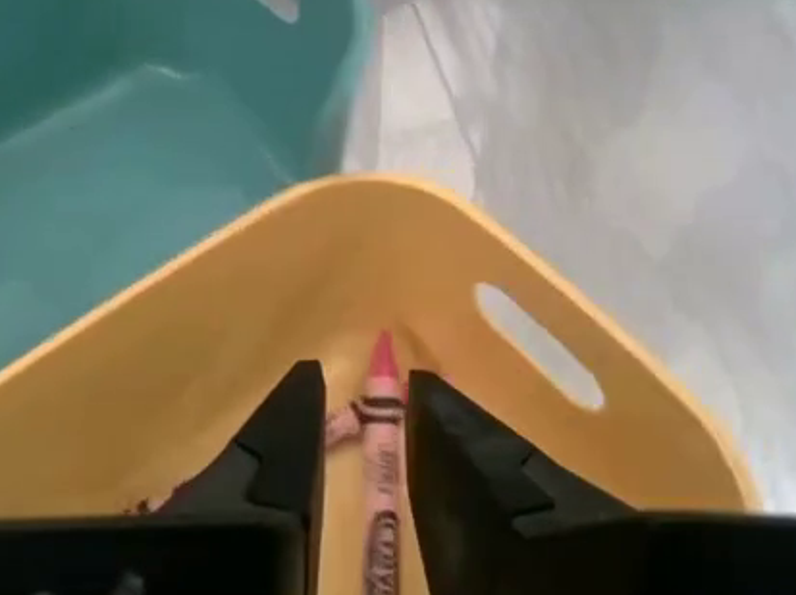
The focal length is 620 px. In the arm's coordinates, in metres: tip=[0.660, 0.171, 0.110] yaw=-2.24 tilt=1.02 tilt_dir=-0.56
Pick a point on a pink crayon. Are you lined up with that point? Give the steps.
Pink crayon: at (380, 472)
Where the gripper would land if lowered straight down: (385, 491)
Error right in the picture ≈ 0.000 m
Error up in the picture ≈ 0.004 m
Picture right, in the arm's axes = (cos(yaw), sin(yaw)) = (cos(-2.24), sin(-2.24)) = (-0.620, -0.784)
Picture up, in the arm's axes = (-sin(yaw), cos(yaw)) = (0.784, -0.620)
Move = error right * picture right + error up * picture up = 0.000 * (-0.620, -0.784) + 0.004 * (0.784, -0.620) = (0.003, -0.002) m
Goal = tip + move = (0.660, 0.171) + (0.003, -0.002) = (0.663, 0.169) m
Distance to move = sqrt(0.003^2 + (-0.002)^2) = 0.004 m
Lined up (within 0.02 m)? 0.004 < 0.02, so yes
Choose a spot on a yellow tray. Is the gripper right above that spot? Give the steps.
Yellow tray: at (610, 359)
Where the gripper would land if lowered straight down: (385, 491)
Error right in the picture ≈ 0.043 m
Error up in the picture ≈ 0.004 m
Picture right, in the arm's axes = (cos(yaw), sin(yaw)) = (cos(-2.24), sin(-2.24)) = (-0.620, -0.784)
Picture up, in the arm's axes = (-sin(yaw), cos(yaw)) = (0.784, -0.620)
Move = error right * picture right + error up * picture up = 0.043 * (-0.620, -0.784) + 0.004 * (0.784, -0.620) = (-0.024, -0.036) m
Goal = tip + move = (0.660, 0.171) + (-0.024, -0.036) = (0.636, 0.135) m
Distance to move = sqrt((-0.024)^2 + (-0.036)^2) = 0.043 m
Lined up (within 0.02 m)? 0.043 >= 0.02, so no
